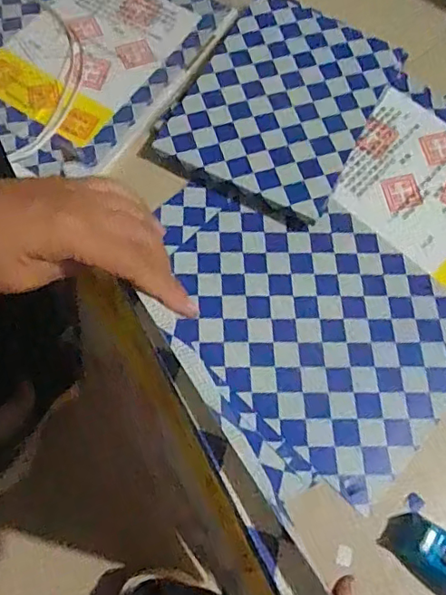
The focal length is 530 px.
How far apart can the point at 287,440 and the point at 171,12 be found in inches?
31.83

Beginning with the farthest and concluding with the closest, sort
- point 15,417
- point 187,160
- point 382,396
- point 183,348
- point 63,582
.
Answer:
point 187,160 > point 382,396 > point 63,582 > point 15,417 > point 183,348

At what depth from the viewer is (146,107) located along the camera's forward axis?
0.917m

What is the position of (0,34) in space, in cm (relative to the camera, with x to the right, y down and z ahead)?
(-42.4, -50.1, 96.3)

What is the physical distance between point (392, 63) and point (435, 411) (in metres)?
0.620

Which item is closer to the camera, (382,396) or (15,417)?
(15,417)

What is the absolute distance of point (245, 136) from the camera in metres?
0.872

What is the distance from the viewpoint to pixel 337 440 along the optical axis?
2.485ft

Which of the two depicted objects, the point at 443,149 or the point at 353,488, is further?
the point at 443,149

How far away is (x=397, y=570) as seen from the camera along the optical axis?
70.0 cm

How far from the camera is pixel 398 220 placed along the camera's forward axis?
2.893ft

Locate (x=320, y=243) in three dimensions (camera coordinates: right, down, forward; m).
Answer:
(0.157, -0.089, 0.860)

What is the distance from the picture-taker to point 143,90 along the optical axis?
0.930m

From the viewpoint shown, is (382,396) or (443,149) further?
(443,149)

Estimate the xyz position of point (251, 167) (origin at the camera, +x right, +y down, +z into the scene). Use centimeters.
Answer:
(4.7, -21.4, 85.4)

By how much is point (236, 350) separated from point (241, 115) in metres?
0.402

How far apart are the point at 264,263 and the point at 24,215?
598mm

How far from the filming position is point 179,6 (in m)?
0.991

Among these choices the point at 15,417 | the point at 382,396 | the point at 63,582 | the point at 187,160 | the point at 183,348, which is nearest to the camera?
the point at 183,348

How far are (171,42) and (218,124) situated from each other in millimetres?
219

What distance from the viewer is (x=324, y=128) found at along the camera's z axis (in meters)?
0.885

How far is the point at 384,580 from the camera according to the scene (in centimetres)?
70.0

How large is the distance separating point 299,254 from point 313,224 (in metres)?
0.053
